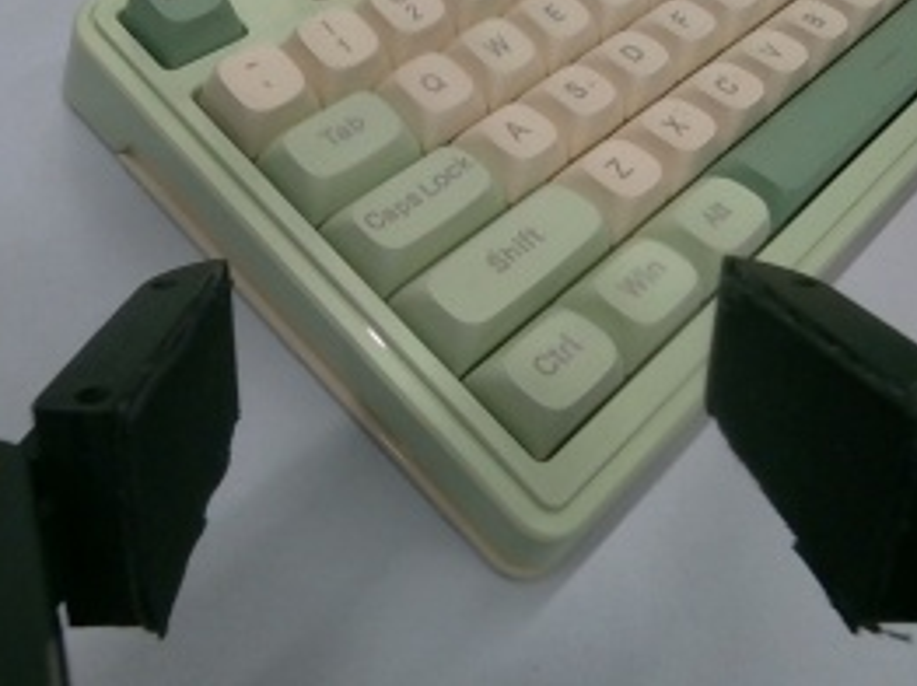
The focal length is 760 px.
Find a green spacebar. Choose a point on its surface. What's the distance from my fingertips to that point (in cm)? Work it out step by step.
Where the fingertips would meet: pixel (460, 317), depth ≈ 11.4 cm
Green spacebar: pixel (796, 152), depth ≈ 15.5 cm
Ahead = object depth - fingertip depth = 15.5 - 11.4 = 4.1 cm
Right of the fingertips ≈ 7.2 cm
Down from the fingertips ≈ -3.1 cm
Distance = sqrt(ahead^2 + right^2 + down^2) = sqrt(4.1^2 + 7.2^2 + (-3.1)^2) = 8.8 cm
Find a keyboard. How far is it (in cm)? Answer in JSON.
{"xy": [558, 71], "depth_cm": 16.2}
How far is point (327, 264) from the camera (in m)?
0.133
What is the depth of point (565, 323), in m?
0.127
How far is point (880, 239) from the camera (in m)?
0.181
